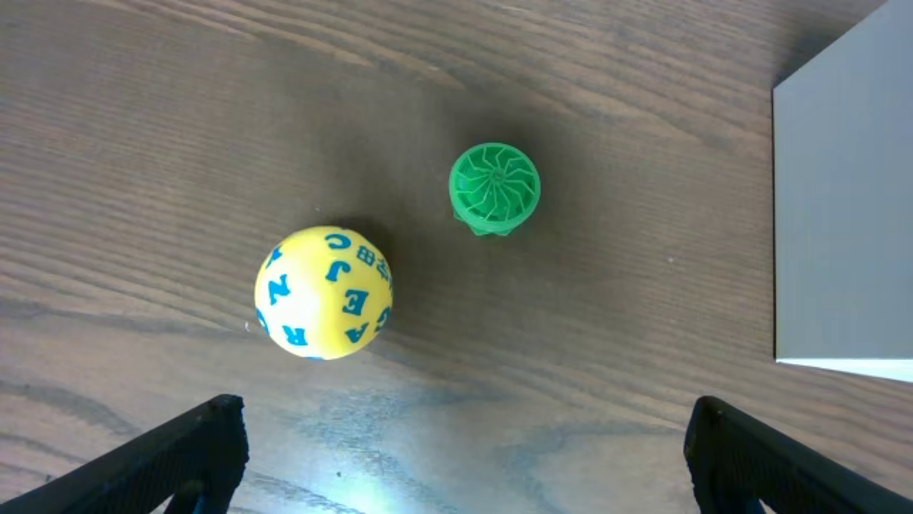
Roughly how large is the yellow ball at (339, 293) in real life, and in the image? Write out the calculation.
Physical size: about 6.1 cm
Edges: (256, 293), (391, 293)
Apparent size = 391 - 256 = 135 px
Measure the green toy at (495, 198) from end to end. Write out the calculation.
Physical size: about 5.2 cm
Edges: (495, 143), (495, 233)
Apparent size = 233 - 143 = 90 px
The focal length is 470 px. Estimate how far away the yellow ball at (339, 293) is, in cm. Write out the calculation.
Distance from the camera = focal length * physical size / apparent size = 470 * 6.1 / 135 = 21.2 cm
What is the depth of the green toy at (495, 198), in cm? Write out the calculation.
Distance from the camera = focal length * physical size / apparent size = 470 * 5.2 / 90 = 27.2 cm
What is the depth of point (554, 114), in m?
0.301
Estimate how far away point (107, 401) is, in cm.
24.5
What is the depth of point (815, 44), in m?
0.329
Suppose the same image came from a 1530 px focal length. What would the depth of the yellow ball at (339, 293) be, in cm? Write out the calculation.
Distance from the camera = focal length * physical size / apparent size = 1530 * 6.1 / 135 = 69.1 cm
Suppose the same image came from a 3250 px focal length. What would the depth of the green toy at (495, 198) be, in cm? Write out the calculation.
Distance from the camera = focal length * physical size / apparent size = 3250 * 5.2 / 90 = 187.8 cm
